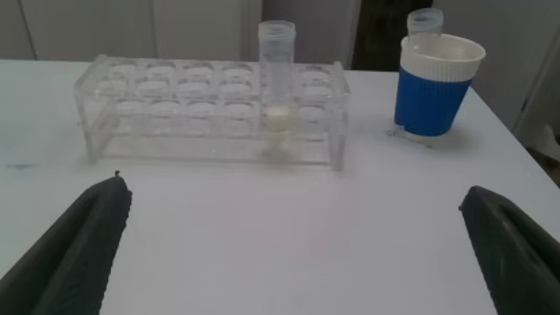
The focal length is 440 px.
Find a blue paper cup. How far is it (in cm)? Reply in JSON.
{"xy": [441, 57], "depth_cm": 43.2}
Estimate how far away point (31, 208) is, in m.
0.359
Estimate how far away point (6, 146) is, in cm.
43.1
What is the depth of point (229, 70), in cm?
41.6
